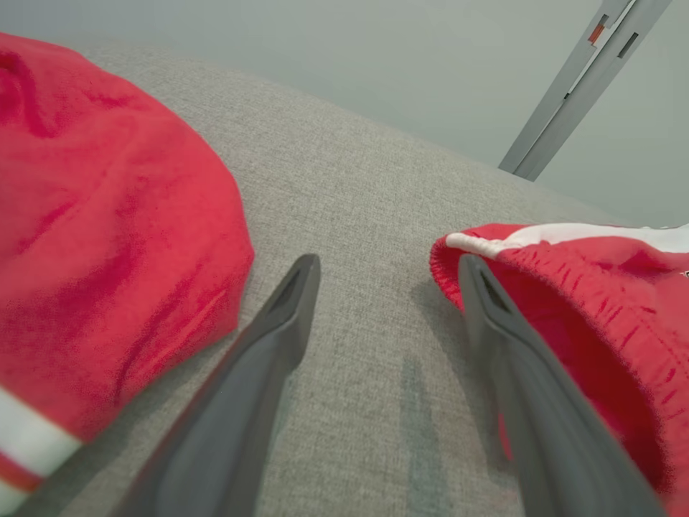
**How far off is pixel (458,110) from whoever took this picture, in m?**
0.529 m

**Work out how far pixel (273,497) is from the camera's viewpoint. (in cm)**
9.8 cm

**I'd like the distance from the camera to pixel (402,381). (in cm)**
12.8 cm

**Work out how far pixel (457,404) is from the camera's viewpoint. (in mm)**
127 mm

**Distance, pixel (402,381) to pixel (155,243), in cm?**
9.5 cm

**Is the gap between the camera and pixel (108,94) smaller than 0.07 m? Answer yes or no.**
no

